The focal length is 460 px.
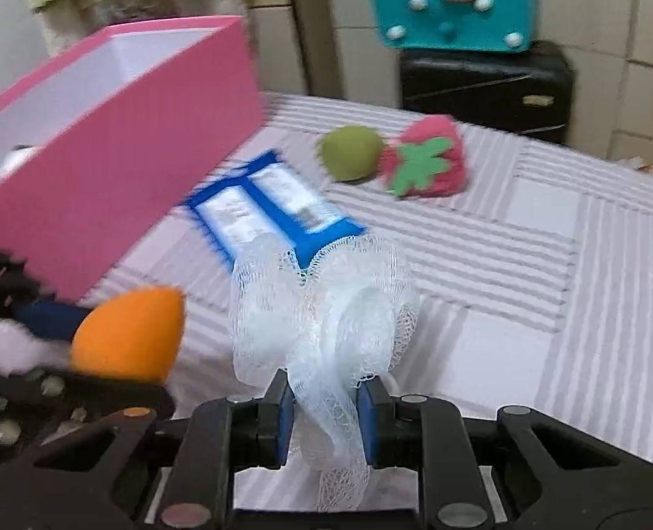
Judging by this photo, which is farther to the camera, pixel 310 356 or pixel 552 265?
pixel 552 265

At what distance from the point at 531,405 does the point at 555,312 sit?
0.06 m

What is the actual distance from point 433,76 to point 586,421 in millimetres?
757

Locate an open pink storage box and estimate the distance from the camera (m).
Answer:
(96, 165), 0.276 m

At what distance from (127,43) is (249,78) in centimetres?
17.3

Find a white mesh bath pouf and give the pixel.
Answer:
(323, 316)

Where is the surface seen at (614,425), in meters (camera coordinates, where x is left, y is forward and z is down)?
(-0.142, 0.189, 0.078)

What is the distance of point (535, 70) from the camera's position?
29.19 inches

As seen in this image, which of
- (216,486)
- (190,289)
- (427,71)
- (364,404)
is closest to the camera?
(216,486)

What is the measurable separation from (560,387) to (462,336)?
59 millimetres

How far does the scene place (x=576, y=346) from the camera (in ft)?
0.73

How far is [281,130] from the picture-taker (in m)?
0.41

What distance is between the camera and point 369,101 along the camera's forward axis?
1150 millimetres

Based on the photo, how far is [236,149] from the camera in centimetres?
40.1

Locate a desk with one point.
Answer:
(551, 267)

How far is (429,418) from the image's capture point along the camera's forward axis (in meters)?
0.09

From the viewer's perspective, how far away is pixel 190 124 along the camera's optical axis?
34.2cm

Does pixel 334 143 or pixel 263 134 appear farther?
pixel 263 134

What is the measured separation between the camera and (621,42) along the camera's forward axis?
0.78 metres

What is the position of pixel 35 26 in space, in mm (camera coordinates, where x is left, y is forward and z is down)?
(974, 1205, -812)
